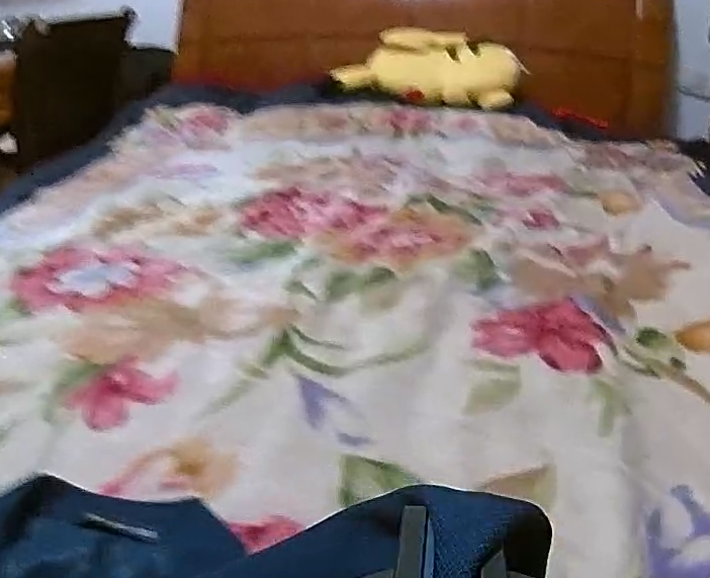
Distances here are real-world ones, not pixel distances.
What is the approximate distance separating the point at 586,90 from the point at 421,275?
1171mm

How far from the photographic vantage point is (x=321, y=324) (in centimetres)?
55.5

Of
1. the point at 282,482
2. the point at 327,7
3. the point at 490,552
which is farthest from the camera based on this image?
the point at 327,7

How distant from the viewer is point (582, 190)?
0.963 metres

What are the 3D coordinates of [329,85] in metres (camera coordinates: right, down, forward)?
(-0.074, -0.500, 1.495)

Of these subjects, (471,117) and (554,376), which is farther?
(471,117)

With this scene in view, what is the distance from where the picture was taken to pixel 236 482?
36.8 cm

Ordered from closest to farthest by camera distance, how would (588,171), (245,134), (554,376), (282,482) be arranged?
(282,482)
(554,376)
(588,171)
(245,134)

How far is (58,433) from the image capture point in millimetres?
412

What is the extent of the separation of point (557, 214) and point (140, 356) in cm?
59.1

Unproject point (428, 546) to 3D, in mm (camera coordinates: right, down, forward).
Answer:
(12, 42, 98)

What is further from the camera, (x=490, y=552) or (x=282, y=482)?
(x=282, y=482)

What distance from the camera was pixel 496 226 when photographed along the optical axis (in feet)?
2.609

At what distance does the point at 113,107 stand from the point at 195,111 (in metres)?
0.251

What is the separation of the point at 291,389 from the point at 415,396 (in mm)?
92

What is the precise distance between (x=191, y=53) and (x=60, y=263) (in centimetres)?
126.0

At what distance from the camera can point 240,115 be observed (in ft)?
4.815

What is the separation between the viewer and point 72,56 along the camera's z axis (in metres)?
1.295

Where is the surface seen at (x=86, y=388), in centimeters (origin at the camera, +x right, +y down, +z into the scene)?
(-21.6, 7.2, 46.5)

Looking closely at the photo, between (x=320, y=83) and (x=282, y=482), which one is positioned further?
(x=320, y=83)

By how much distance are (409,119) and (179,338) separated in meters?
0.987

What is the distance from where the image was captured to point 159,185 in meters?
0.998

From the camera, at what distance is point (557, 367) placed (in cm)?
47.0
